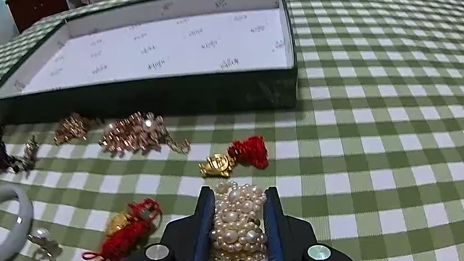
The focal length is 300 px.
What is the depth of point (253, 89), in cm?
20.6
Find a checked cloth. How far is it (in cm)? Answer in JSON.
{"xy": [440, 144], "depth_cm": 17.2}
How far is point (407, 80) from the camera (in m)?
0.23
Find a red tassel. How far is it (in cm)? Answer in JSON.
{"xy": [251, 150], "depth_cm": 18.0}
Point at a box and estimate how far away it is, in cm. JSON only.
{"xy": [211, 51], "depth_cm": 29.3}
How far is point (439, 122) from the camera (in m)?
0.19
